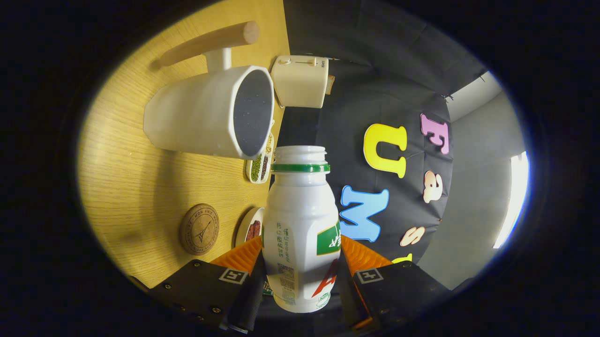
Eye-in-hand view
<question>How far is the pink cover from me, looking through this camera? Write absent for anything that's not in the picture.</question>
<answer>absent</answer>
<question>depth of the point at (363, 149)</question>
<answer>67.3 cm</answer>
<question>Locate the round coaster and estimate the distance from the camera (centimetres). Write absent for anything that's not in the picture.</question>
<answer>(199, 229), 15.8 cm</answer>
<question>Please report the distance between the lens and the bottle. Write absent for anything that's not in the picture.</question>
<answer>8.1 cm</answer>
<question>quick check: the point at (408, 239) or the cream-coloured appliance seen at (300, 87) closer to cam? Write absent for anything that's not in the picture.</question>
<answer>The cream-coloured appliance seen at (300, 87)</answer>
<question>The point at (294, 264) is how far from the camera?</question>
<answer>8.2 cm</answer>
